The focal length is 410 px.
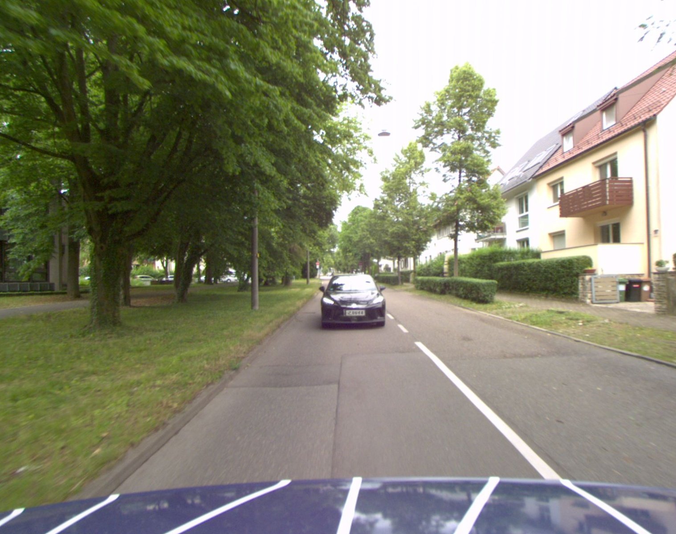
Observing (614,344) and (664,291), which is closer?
(614,344)

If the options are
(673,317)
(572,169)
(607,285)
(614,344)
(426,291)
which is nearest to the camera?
(614,344)

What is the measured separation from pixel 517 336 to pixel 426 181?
74.5 ft

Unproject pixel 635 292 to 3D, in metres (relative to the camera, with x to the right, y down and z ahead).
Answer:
(11.32, 0.99, 14.69)

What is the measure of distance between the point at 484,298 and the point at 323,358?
33.5 feet

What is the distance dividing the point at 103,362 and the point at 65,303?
17.4 m

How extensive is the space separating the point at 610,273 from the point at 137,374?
16.5 m

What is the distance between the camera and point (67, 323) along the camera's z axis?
14.3 meters

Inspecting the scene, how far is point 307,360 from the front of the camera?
7.80 meters

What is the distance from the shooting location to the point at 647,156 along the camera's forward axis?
15.3 meters

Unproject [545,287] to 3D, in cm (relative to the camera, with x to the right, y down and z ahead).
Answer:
(936, 91, 1757)

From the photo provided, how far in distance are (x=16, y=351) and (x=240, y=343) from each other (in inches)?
191

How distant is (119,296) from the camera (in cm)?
1106

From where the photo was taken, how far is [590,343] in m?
8.29

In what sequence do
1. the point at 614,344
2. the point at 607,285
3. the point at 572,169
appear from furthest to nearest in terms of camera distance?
the point at 572,169 > the point at 607,285 > the point at 614,344

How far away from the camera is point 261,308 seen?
712 inches

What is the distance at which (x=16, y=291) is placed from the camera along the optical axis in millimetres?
25407

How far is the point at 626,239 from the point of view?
16496 mm

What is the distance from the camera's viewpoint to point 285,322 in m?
12.8

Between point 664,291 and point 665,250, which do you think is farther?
point 665,250

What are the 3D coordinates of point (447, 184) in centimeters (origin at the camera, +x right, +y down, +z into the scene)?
(594, -439, 2144)

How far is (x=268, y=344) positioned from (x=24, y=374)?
4303 mm

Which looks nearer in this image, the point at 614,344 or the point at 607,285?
the point at 614,344
